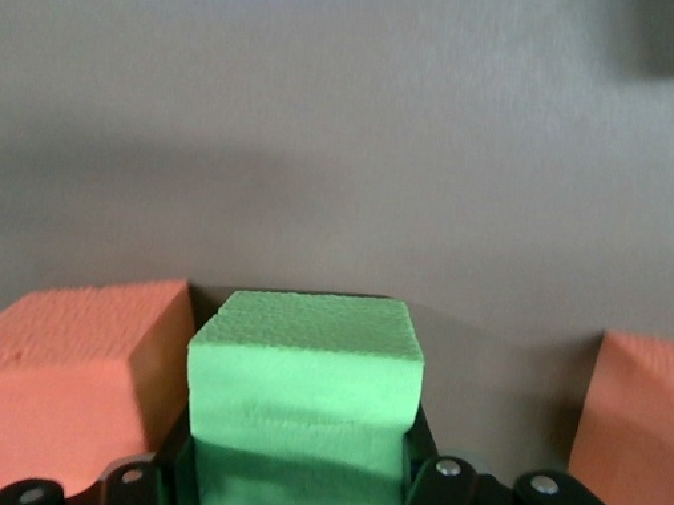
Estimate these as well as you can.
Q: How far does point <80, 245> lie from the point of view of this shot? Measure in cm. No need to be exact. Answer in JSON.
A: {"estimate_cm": 19}
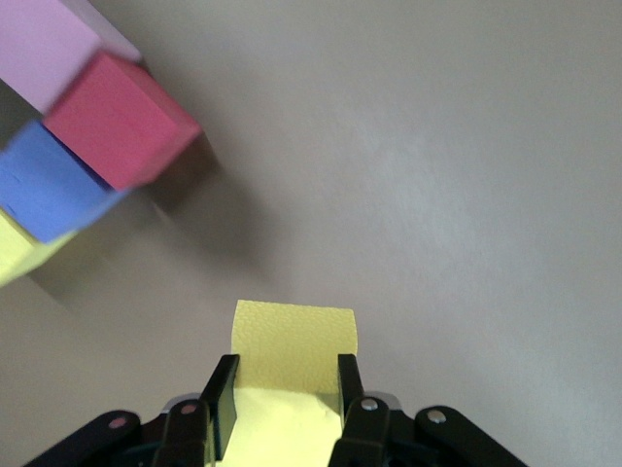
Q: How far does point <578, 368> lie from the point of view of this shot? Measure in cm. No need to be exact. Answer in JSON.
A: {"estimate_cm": 36}
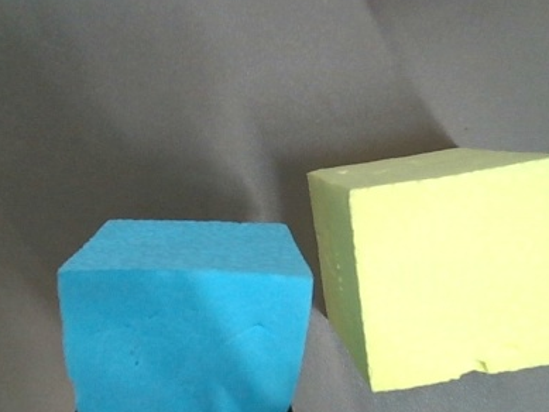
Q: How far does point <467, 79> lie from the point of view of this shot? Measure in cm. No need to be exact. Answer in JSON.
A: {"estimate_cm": 21}
